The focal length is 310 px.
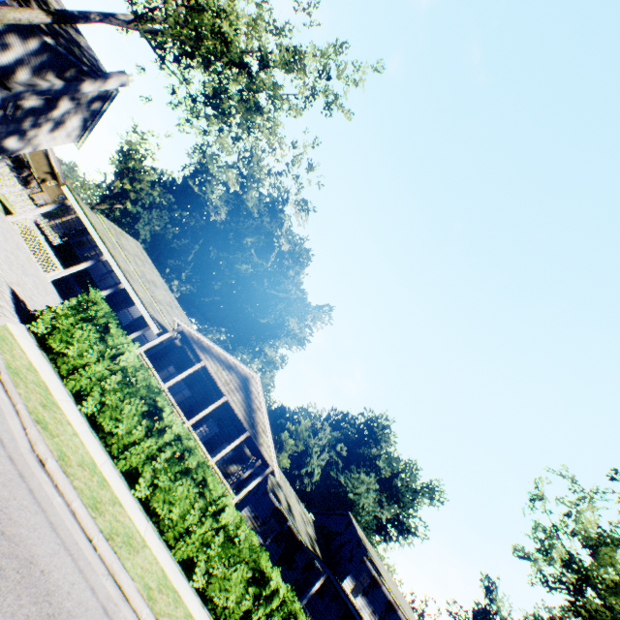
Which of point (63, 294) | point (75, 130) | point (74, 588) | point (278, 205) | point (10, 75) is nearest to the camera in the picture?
point (74, 588)

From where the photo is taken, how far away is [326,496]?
153ft

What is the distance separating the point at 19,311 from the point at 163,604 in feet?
26.1

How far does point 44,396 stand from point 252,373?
44.1 feet

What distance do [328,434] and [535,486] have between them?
2914 cm

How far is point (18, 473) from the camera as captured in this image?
3961 millimetres

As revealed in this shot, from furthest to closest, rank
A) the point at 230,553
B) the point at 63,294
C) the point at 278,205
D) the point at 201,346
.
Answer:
the point at 278,205, the point at 63,294, the point at 201,346, the point at 230,553

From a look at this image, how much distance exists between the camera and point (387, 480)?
49.8 meters

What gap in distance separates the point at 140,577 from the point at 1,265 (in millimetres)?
9842

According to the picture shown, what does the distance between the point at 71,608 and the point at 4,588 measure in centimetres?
103

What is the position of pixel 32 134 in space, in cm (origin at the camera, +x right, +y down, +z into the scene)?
(-2339, -1482, 2612)

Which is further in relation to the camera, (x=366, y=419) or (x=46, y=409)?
(x=366, y=419)

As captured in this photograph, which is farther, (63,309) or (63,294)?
(63,294)

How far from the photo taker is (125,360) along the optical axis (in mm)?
8516

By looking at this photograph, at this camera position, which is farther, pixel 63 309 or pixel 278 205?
pixel 278 205

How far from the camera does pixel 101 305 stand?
8.55 metres

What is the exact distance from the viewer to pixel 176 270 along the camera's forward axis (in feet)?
156

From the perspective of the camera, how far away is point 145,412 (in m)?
8.29

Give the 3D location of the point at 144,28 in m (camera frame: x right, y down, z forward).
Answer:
(-8.90, -15.16, 16.70)

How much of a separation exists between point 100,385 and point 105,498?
3.22m

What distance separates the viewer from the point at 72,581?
3.66 m

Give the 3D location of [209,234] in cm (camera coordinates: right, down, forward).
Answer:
(-1721, -1289, 5322)

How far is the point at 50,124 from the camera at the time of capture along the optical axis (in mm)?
26281
